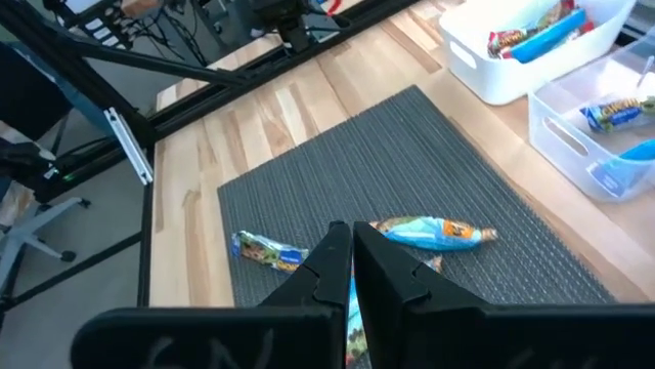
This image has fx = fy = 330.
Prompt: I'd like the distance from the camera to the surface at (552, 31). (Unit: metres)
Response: about 0.437 m

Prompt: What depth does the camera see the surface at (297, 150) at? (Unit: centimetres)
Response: about 53.0 cm

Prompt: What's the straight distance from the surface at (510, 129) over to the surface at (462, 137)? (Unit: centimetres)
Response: about 5.8 cm

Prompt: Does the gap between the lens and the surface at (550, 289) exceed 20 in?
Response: no

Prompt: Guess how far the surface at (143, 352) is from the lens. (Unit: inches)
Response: about 1.3 in

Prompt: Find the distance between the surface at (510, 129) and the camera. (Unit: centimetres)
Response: about 41.9 cm

